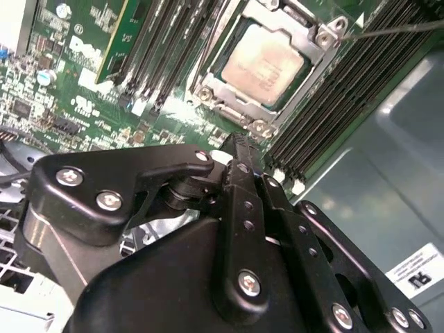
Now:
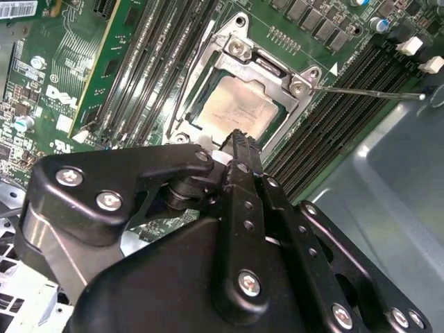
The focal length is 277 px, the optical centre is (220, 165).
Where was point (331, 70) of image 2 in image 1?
[357, 21]
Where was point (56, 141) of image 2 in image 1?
[78, 97]
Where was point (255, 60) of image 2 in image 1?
[283, 8]
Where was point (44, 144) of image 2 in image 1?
[65, 101]
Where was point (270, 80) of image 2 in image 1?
[297, 29]
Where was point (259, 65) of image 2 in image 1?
[286, 13]
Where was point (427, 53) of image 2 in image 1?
out of view
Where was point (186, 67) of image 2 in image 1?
[213, 17]
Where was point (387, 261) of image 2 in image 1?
[419, 204]
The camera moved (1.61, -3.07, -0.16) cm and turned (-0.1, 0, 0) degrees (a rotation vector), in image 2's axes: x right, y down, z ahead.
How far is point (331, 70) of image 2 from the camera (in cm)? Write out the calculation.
In image 1: (357, 21)
Lens distortion: small
With the camera's turn undone = (357, 21) rotated by (0.1, 0, 0) degrees = (357, 20)
Shift in y = 20 − 70 = -50 px
Pixels from centre = 20 − 165 = -145 px
Depth = (focal length × move down − pixels from centre × move ahead) / shift = (277 × (-3.07) − (-145) × (-0.16)) / (-50) = (-850.39 − 23.2) / (-50) = -873.59 / (-50) = 17.5 cm
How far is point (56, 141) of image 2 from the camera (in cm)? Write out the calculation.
In image 1: (78, 97)
Lens distortion: small
With the camera's turn undone = (78, 97) rotated by (0.1, 0, 0) degrees = (78, 96)
Shift in y = 96 − 141 = -45 px
Pixels from centre = 96 − 165 = -69 px
Depth = (focal length × move down − pixels from centre × move ahead) / shift = (277 × (-3.07) − (-69) × (-0.16)) / (-45) = (-850.39 − 11.04) / (-45) = -861.43 / (-45) = 19.1 cm
